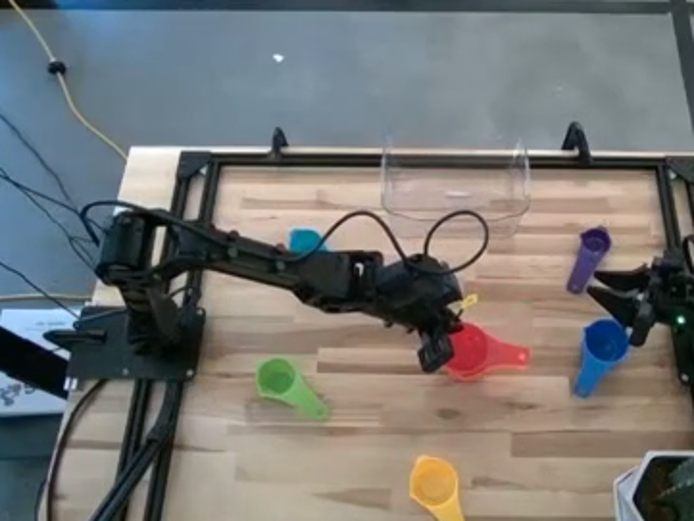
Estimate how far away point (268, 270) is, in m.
0.736
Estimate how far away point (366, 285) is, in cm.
81.0
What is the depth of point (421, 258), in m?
0.805
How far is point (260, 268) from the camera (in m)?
0.730
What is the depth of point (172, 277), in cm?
70.3
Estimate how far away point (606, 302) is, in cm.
88.9
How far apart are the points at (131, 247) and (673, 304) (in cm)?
70.4
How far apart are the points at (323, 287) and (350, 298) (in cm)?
3.9
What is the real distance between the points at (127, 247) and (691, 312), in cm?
72.8
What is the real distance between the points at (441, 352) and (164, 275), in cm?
37.5
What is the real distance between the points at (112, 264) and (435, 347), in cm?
42.5
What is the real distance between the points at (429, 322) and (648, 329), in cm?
30.4
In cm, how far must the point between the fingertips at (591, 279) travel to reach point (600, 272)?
2.5
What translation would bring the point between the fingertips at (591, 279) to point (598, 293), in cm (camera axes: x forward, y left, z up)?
-3.0, -0.3, -1.9
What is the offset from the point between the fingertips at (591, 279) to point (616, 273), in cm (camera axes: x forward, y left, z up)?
0.5, -3.9, 0.9
